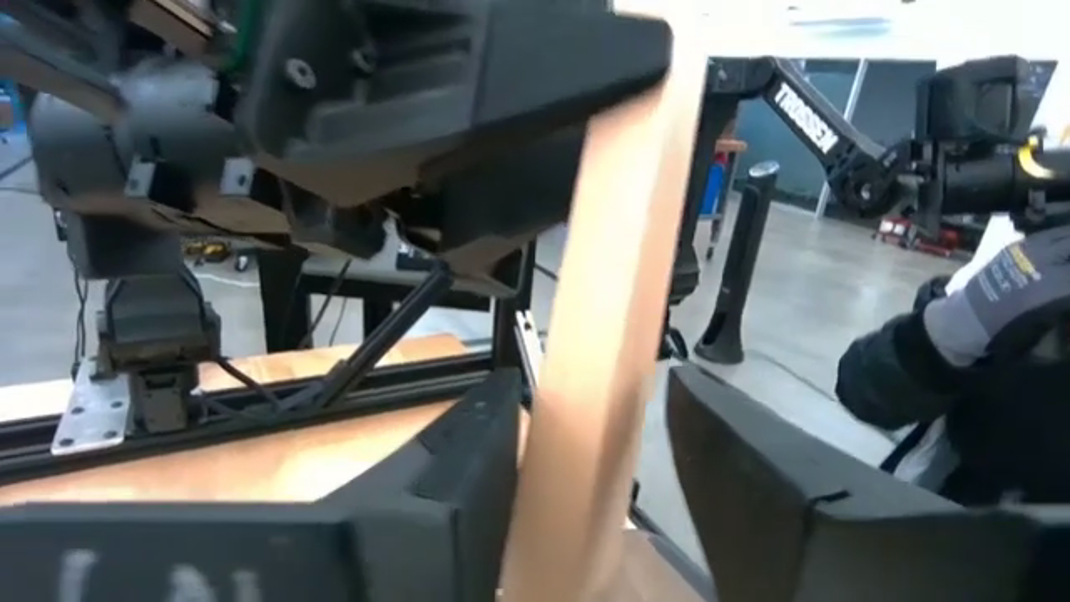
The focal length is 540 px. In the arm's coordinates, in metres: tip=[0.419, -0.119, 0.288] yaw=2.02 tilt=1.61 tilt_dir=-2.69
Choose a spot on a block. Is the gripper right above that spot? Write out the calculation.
Block: pixel (602, 286)
Where the gripper would land: (589, 401)
Offset right in the picture ≈ -0.001 m
Offset up in the picture ≈ -0.009 m (measured in the arm's xy plane; from this camera angle, the point appears above the landing spot)
Picture right, in the arm's axes = (cos(yaw), sin(yaw)) = (cos(2.02), sin(2.02)) = (-0.434, 0.901)
Picture up, in the arm's axes = (-sin(yaw), cos(yaw)) = (-0.901, -0.434)
Move = offset right · picture right + offset up · picture up = -0.001 · (-0.434, 0.901) + (-0.009) · (-0.901, -0.434) = (0.009, 0.003) m
Goal = tip + move = (0.419, -0.119) + (0.009, 0.003) = (0.428, -0.116) m
Distance to move = √(0.009² + 0.003²) = 0.009 m
Lined up (within 0.02 m)? 0.009 < 0.02, so yes
